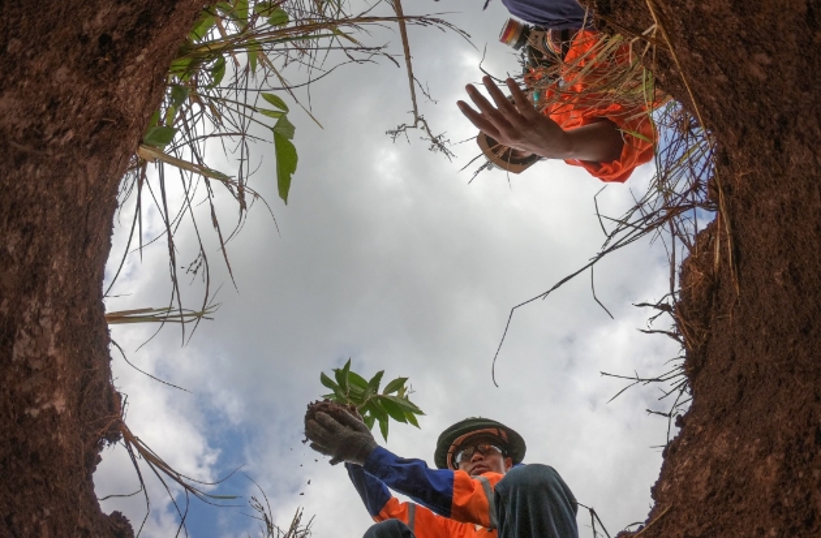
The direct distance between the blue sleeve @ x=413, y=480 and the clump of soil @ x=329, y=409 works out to 0.30 metres.
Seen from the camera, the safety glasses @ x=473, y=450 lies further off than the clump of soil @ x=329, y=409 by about 0.55 metres.
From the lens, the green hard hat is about 3.01 metres away.
